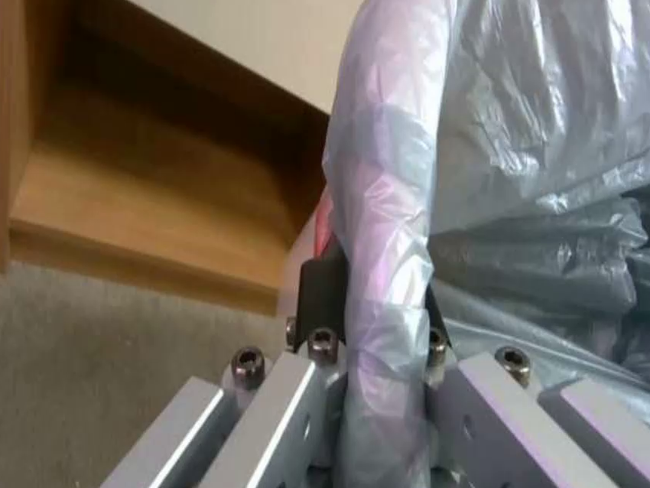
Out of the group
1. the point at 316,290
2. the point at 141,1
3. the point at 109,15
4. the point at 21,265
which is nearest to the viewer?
the point at 316,290

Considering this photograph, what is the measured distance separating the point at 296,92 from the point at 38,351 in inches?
12.78

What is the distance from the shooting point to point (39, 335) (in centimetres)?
38.0

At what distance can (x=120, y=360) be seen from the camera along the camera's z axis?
413 millimetres

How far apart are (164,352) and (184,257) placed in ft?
0.292

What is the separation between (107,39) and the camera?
548 millimetres

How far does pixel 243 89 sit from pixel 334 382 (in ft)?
1.987

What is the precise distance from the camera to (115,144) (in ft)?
1.531

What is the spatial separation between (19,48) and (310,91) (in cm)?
22.5

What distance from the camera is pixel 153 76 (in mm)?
567

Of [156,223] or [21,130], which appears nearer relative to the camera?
[21,130]

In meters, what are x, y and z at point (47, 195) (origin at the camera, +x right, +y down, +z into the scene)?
(-0.289, -0.038, 0.383)

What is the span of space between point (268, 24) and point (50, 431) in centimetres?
34.5

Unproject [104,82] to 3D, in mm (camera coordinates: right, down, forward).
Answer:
(-302, -165, 504)

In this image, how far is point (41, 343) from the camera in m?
0.378

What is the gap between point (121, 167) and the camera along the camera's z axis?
0.455 metres

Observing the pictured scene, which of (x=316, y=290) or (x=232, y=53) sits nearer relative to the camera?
(x=316, y=290)

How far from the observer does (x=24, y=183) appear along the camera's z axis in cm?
37.5

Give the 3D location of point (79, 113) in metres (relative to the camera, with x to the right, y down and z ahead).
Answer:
(-0.304, -0.121, 0.455)

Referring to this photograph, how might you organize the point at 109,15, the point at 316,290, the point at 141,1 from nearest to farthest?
the point at 316,290
the point at 141,1
the point at 109,15

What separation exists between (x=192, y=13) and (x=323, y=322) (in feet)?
0.790

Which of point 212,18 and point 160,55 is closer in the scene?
point 212,18

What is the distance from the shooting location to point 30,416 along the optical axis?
346 mm
